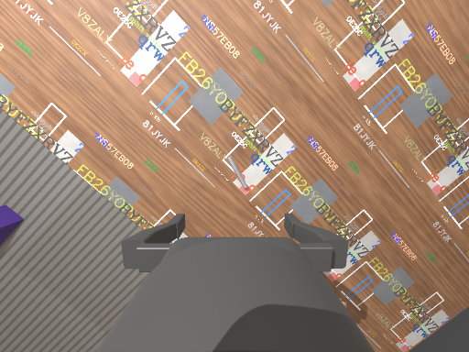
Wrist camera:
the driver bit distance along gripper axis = 8.8 cm
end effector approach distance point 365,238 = 10.1 cm
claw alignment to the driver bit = 0.4 cm right, 2.9 cm up
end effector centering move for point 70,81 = 19.7 cm left, 14.0 cm up
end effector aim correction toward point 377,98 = 18.4 cm right, 12.3 cm up
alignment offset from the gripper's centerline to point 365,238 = 19.1 cm right, 7.1 cm down
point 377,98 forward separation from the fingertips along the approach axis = 9.9 cm
